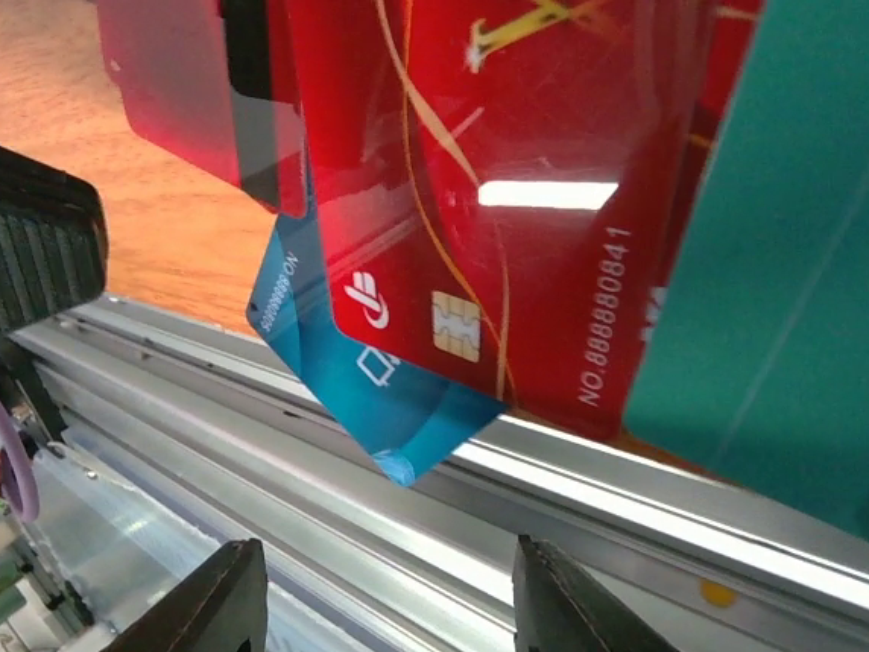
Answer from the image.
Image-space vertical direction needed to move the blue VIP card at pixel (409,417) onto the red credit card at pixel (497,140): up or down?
up
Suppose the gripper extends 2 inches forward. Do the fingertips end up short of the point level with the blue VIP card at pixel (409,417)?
nope
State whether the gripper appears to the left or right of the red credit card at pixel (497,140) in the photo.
left
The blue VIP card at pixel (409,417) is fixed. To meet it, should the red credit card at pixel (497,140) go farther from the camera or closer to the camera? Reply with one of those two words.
farther
